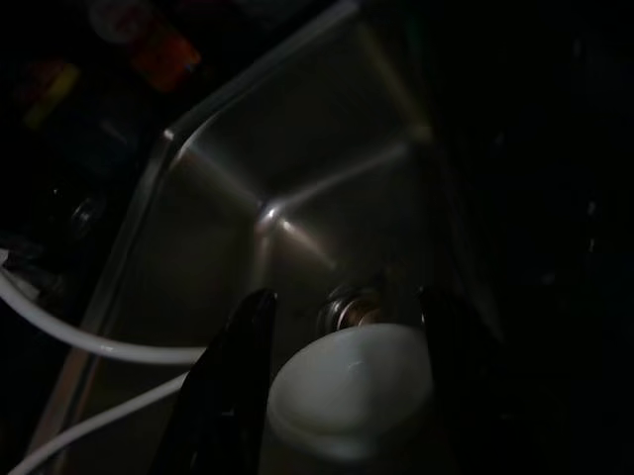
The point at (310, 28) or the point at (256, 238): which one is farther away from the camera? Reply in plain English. The point at (256, 238), it's more distant.
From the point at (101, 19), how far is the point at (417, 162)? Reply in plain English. I'd say 17.2 inches.
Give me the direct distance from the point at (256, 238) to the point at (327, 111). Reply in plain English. roughly 8.2 inches
